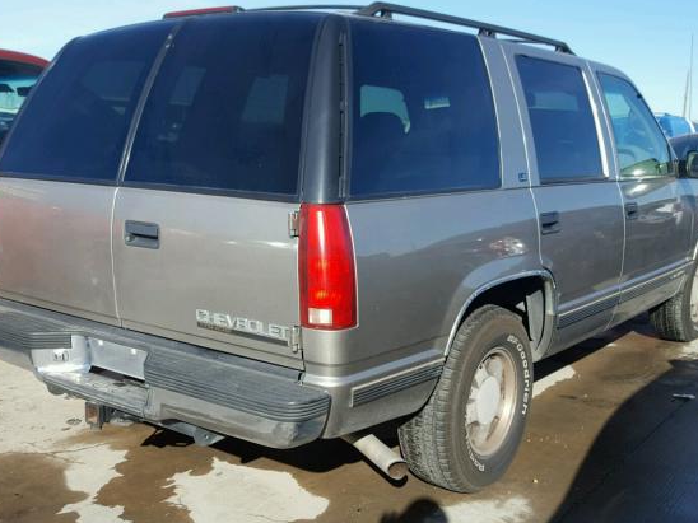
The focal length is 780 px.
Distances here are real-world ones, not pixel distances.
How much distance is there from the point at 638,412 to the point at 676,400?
38 centimetres

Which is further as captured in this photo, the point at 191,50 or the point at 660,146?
the point at 660,146

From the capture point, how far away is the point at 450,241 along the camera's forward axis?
2982 mm

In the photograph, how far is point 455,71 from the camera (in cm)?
332

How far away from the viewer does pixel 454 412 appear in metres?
3.19

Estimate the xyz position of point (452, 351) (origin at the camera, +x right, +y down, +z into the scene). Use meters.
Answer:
(0.42, 0.37, 3.16)

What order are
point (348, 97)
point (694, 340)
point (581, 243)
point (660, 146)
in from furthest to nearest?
point (694, 340), point (660, 146), point (581, 243), point (348, 97)

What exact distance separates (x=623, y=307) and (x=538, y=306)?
3.50 ft

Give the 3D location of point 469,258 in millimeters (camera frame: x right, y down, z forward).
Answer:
(478, -10, 3078)

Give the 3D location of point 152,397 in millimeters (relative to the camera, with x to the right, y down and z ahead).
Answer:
(-726, 503, 2861)

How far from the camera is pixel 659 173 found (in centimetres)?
498

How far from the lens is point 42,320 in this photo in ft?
10.9

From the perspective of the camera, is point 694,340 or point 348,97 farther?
point 694,340

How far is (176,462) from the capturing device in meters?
3.77

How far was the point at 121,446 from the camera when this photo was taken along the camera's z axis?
13.0 ft

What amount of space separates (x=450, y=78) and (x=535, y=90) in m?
0.76

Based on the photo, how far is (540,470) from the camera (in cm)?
373

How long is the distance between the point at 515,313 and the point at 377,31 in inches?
58.1

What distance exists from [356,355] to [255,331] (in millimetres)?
362

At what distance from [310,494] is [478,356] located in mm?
990

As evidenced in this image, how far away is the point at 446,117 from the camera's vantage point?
3.22m

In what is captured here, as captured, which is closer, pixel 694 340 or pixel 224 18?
pixel 224 18

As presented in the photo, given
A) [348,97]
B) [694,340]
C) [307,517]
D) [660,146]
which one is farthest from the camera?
[694,340]
